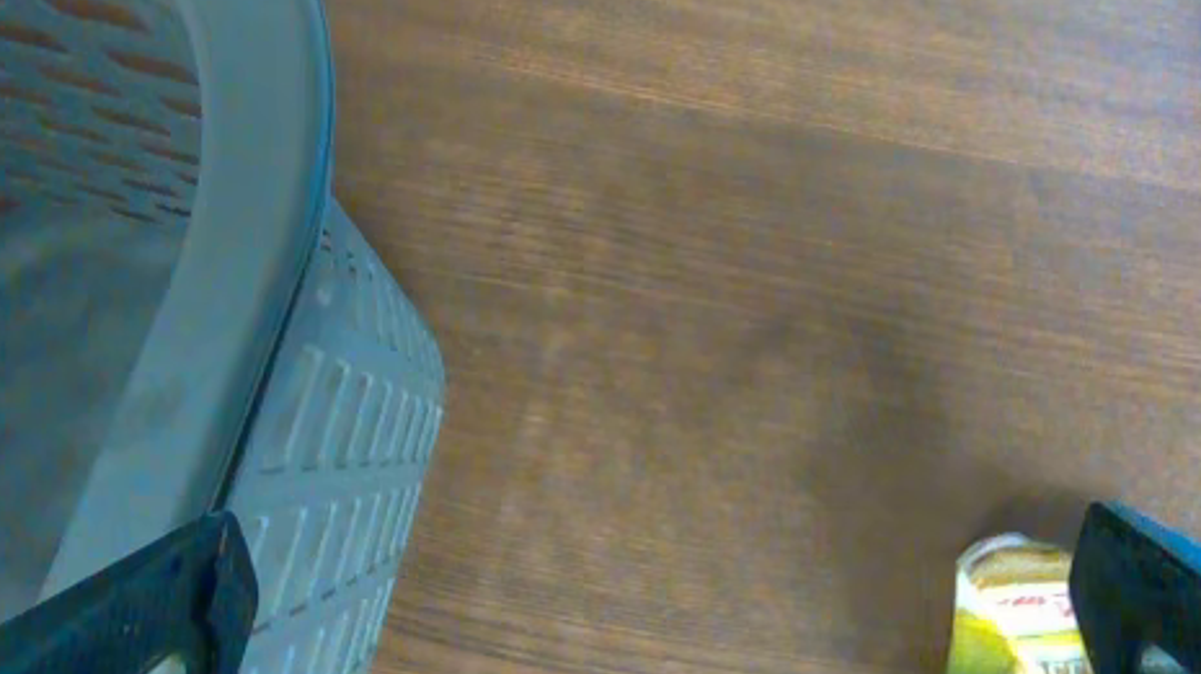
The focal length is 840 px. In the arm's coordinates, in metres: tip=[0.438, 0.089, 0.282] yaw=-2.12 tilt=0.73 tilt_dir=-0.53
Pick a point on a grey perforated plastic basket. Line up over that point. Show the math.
Grey perforated plastic basket: at (145, 166)
Spot straight below the gripper: (676, 512)
Error right in the image ≈ -0.204 m
Error up in the image ≈ 0.127 m
Image right, in the arm's axes = (cos(yaw), sin(yaw)) = (cos(-2.12), sin(-2.12)) = (-0.522, -0.853)
Image up, in the arm's axes = (-sin(yaw), cos(yaw)) = (0.853, -0.522)
Move = error right × image right + error up × image up = -0.204 × (-0.522, -0.853) + 0.127 × (0.853, -0.522) = (0.215, 0.108) m
New position = tip + move = (0.438, 0.089) + (0.215, 0.108) = (0.653, 0.197) m
Length of the move = √(0.215² + 0.108²) = 0.241 m
Lined up before moving (within 0.02 m)? 0.241 ≥ 0.02, so no
